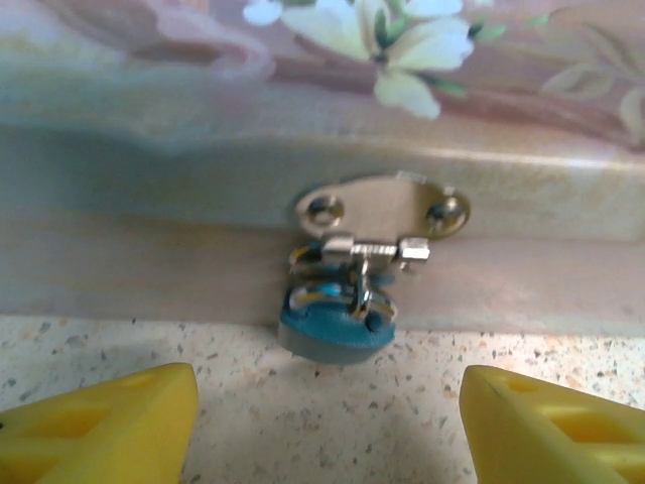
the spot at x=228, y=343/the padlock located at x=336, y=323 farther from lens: the spot at x=228, y=343
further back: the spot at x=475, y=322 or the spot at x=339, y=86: the spot at x=475, y=322
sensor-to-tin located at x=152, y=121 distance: 4.4 cm
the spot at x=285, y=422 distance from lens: 10.7 cm
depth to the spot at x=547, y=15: 6.1 cm
